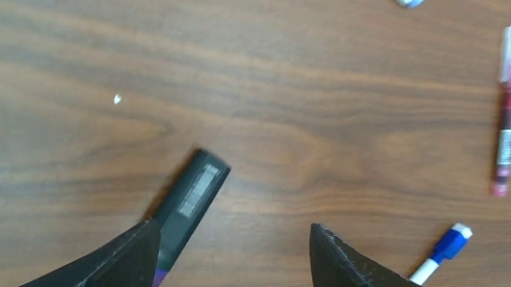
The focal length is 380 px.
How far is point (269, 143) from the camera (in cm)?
24.4
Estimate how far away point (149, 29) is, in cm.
20.6
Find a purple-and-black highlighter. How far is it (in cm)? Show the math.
Location: (193, 192)
Edges: (157, 209), (193, 231)
Apparent size = sqrt((193 - 157)**2 + (231 - 209)**2) = 42 px
True size ~ 2.5 cm
Depth = focal length * true size / apparent size = 380 * 2.5 / 42 = 22.6 cm
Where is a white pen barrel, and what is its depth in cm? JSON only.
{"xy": [428, 267], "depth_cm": 30.7}
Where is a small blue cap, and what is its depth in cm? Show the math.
Location: (454, 240)
Edges: (436, 261), (466, 226)
Apparent size = sqrt((466 - 436)**2 + (261 - 226)**2) = 46 px
True size ~ 3.9 cm
Depth = focal length * true size / apparent size = 380 * 3.9 / 46 = 32.2 cm
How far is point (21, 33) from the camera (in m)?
0.185
